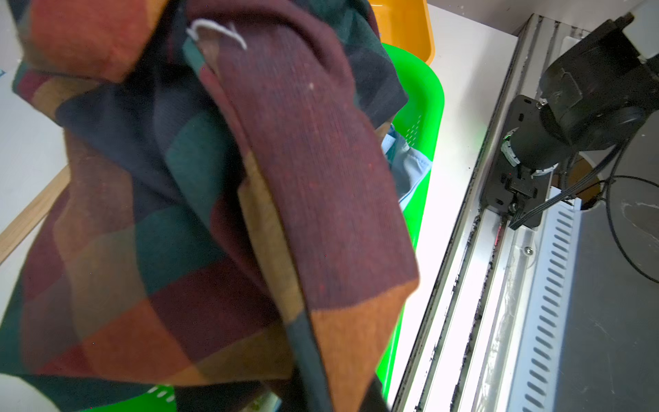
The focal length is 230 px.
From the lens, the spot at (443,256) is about 11.2 inches away.
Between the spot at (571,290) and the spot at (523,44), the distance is 15.8 inches.
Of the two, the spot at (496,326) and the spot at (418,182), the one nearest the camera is the spot at (418,182).
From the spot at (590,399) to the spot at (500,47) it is 19.1 inches.
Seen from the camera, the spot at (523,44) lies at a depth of 16.6 inches.
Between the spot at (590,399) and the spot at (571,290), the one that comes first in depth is the spot at (590,399).
